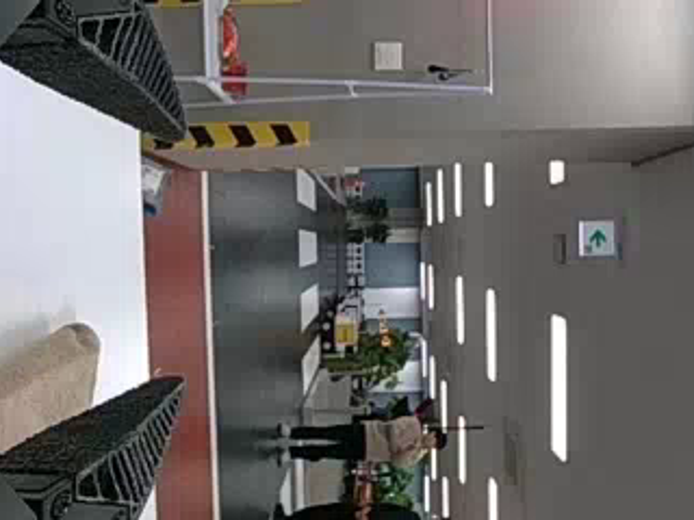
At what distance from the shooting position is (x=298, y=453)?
526.0 centimetres

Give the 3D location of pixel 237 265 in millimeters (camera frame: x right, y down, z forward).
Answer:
(-880, 44, 3849)

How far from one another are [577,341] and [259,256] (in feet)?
9.582

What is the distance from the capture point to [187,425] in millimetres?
2757

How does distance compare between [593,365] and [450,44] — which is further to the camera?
[593,365]

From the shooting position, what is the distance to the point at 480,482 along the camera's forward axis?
7.267 metres

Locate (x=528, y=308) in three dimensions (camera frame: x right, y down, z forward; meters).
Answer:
(1.946, 0.525, 4.950)

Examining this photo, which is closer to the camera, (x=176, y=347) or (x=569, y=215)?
(x=176, y=347)

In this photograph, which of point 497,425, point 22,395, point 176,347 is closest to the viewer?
point 22,395

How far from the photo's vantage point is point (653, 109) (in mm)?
1994

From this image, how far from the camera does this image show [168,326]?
252.9 centimetres

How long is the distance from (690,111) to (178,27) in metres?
2.315

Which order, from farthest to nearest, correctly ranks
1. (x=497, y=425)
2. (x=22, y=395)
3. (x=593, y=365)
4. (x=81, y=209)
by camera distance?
(x=497, y=425) > (x=593, y=365) > (x=81, y=209) > (x=22, y=395)

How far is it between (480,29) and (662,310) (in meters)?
1.844

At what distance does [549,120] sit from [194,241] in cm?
209.5

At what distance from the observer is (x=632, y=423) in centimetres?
288.5

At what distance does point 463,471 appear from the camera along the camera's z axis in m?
8.670

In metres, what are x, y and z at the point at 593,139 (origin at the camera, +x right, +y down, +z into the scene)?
(1.193, -0.584, 2.204)

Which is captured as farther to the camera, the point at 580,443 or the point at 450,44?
the point at 580,443

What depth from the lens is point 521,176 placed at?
498.2cm

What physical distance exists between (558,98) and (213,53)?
146.2 cm

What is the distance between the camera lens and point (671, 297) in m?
2.470

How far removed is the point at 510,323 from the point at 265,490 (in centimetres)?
328.5
